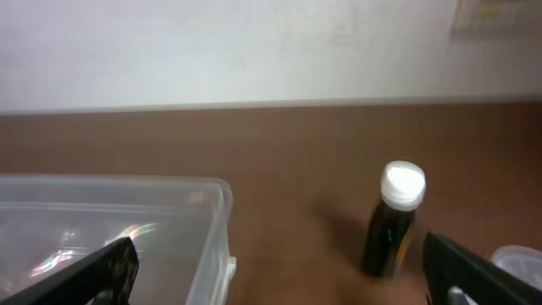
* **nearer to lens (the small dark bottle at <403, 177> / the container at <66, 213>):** The small dark bottle.
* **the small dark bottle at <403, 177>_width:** 29mm.
